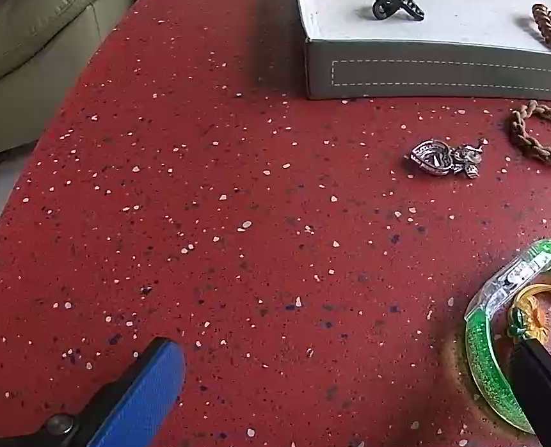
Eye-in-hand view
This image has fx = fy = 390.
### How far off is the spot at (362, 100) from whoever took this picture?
19.9 centimetres

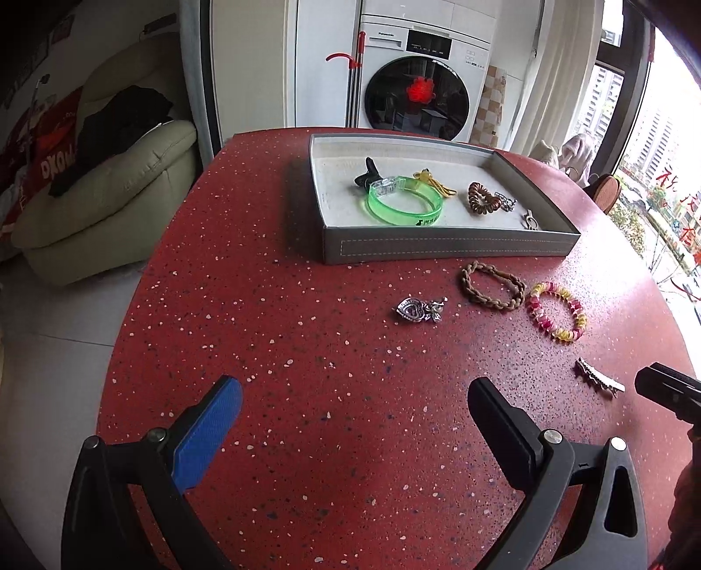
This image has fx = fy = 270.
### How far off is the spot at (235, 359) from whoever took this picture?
15.8 centimetres

